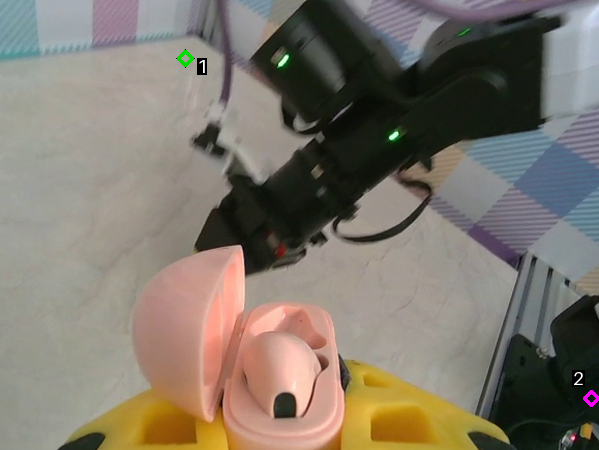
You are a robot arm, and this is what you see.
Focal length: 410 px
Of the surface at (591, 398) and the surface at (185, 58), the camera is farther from the surface at (185, 58).
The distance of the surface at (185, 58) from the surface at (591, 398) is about 72 cm.
